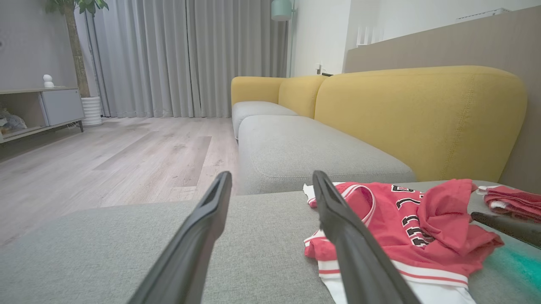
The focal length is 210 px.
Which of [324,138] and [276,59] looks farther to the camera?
[276,59]

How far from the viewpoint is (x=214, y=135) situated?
233.2 cm

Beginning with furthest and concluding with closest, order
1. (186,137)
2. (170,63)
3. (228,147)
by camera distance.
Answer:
(170,63) > (186,137) > (228,147)

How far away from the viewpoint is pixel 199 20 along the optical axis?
118.63 inches

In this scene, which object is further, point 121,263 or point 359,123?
point 359,123

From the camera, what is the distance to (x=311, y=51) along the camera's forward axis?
7.986 ft

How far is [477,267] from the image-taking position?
0.23 m

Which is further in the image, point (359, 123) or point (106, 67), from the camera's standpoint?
point (106, 67)

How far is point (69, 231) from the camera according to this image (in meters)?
0.30

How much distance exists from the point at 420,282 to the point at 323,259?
103mm

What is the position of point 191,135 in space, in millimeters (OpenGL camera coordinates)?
(-882, 284, -2288)

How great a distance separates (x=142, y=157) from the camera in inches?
62.92

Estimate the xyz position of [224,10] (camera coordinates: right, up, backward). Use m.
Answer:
(-0.693, 2.262, -3.040)

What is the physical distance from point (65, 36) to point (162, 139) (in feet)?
6.41

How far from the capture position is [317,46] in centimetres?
227.0

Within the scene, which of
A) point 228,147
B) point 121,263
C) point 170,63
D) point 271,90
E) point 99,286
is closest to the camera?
point 99,286

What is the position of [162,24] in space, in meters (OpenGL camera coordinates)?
(-1.581, 1.997, -2.928)

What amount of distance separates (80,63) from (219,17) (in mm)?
1940

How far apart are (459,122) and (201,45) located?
3419mm

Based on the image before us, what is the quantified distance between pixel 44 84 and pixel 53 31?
70.2 centimetres

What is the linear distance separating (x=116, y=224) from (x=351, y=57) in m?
1.91

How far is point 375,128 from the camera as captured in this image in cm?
96.0

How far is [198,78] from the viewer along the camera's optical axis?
128.41 inches
